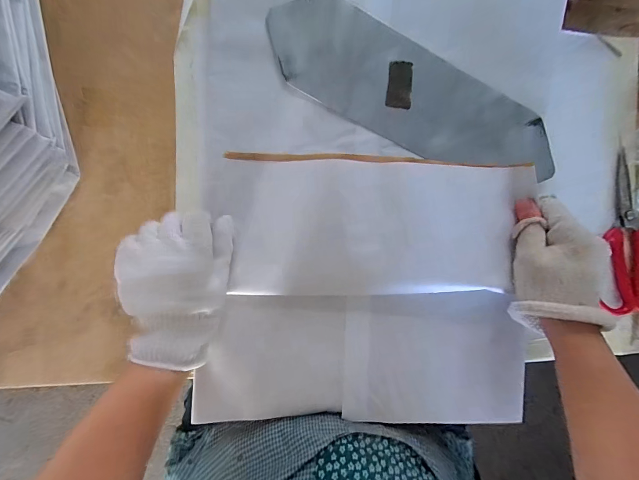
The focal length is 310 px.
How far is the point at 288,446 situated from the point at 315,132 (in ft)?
1.027

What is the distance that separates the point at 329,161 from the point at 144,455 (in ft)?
0.965

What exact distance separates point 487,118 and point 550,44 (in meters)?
0.101

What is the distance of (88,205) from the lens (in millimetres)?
292

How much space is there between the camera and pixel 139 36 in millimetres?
295

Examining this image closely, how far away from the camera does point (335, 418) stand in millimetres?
328

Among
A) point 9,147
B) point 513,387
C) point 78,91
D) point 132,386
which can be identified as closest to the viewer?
point 9,147

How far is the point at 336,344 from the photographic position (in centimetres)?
33.0

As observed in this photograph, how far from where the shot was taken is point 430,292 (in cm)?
32.6

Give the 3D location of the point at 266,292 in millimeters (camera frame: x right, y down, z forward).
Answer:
(-54, 53, 312)

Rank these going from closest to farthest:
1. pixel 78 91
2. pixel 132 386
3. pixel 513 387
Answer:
pixel 132 386 < pixel 78 91 < pixel 513 387

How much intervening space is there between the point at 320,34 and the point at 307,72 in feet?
0.127

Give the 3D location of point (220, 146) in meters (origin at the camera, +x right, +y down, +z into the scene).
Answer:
(-0.099, -0.094, 0.302)

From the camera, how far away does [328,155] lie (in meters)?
0.305

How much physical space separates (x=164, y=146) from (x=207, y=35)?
0.115 meters

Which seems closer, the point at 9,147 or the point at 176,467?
the point at 9,147

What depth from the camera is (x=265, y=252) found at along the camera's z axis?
1.013 ft

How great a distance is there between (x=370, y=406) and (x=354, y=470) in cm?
6.1

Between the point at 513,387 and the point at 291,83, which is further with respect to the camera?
the point at 513,387

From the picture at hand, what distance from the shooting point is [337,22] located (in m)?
0.301

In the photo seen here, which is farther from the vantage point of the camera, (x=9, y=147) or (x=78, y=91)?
(x=78, y=91)

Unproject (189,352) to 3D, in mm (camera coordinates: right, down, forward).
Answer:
(-110, 95, 262)

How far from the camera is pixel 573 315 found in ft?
0.907
